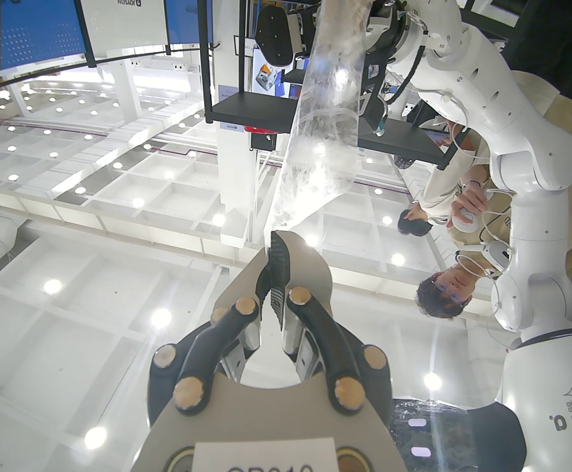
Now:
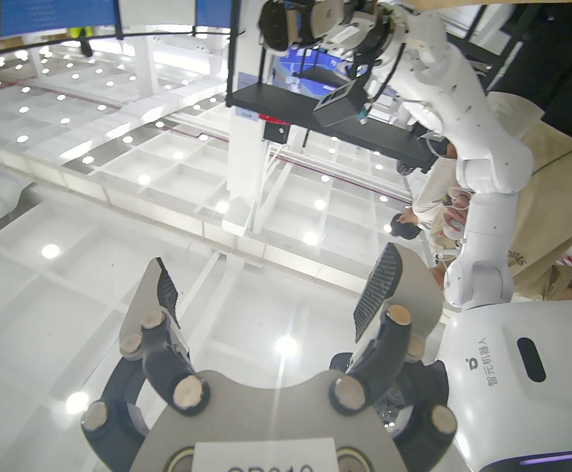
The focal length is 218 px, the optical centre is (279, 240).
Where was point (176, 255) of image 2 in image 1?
[178, 274]
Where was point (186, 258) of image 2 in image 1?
[190, 277]
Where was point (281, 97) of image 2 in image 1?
[264, 104]
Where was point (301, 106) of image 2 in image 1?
[284, 110]
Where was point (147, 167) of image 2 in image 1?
[140, 190]
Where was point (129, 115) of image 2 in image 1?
[116, 141]
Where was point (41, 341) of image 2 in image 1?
[53, 380]
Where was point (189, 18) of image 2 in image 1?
[162, 37]
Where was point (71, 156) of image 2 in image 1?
[63, 188]
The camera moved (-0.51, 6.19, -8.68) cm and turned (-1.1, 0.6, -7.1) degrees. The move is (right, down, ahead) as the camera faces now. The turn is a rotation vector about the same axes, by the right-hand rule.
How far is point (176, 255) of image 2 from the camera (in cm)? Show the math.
In image 1: (178, 274)
Lens distortion: small
Without the rotation = (178, 274) rotated by (1.1, -0.6, 7.1) degrees = (172, 257)
Parallax in x = 172 − 176 = -4 px, too small to triangulate
Depth ≈ 419.5 cm
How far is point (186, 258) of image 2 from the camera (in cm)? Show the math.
In image 1: (190, 277)
Lens distortion: small
Without the rotation = (190, 277) rotated by (1.1, -0.6, 7.1) degrees = (184, 261)
Parallax in y = 261 − 258 = 3 px, too small to triangulate
Depth ≈ 419.0 cm
